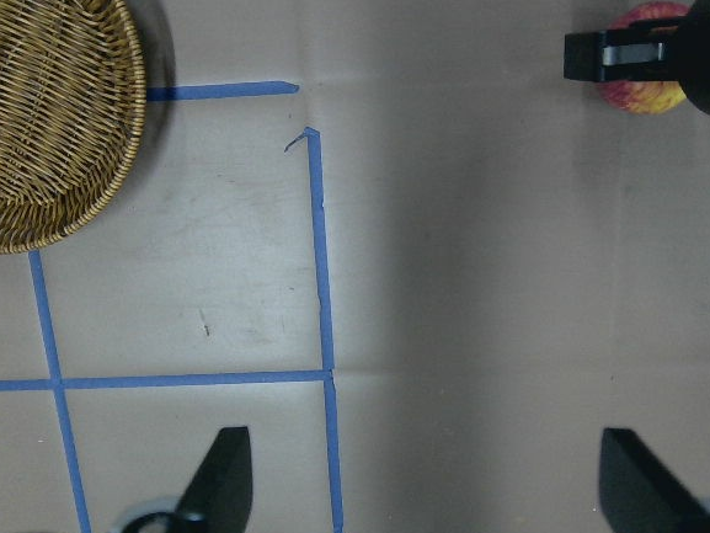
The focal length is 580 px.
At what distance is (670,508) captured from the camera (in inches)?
4.06

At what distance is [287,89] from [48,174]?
19.7 cm

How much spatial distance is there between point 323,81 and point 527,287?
0.738ft

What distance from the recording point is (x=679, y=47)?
0.267 m

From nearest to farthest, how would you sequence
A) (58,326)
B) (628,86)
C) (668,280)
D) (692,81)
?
(692,81), (628,86), (668,280), (58,326)

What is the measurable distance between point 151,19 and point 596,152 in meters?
0.345

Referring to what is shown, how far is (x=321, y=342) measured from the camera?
47.7 cm

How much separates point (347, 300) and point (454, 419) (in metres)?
0.137

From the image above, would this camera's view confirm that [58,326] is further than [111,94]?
Yes

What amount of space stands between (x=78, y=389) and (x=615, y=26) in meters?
0.504

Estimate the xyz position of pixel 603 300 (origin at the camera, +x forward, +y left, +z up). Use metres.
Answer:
(0.454, -0.199, -0.028)

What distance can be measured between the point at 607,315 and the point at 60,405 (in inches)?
18.35

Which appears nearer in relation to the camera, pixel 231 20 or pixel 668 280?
pixel 231 20

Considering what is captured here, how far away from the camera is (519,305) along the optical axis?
459mm

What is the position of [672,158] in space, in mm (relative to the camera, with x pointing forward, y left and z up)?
(425, -240, 82)

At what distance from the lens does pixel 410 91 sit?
425 millimetres

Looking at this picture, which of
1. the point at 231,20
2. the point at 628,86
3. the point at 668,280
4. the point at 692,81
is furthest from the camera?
the point at 668,280

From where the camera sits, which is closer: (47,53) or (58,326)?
(47,53)

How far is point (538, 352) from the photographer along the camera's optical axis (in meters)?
0.468

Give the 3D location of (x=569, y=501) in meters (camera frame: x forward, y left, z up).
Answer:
(0.501, -0.188, -0.206)

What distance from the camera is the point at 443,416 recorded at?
1.597ft

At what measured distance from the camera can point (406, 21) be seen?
1.354 ft

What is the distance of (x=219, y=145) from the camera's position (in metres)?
0.443
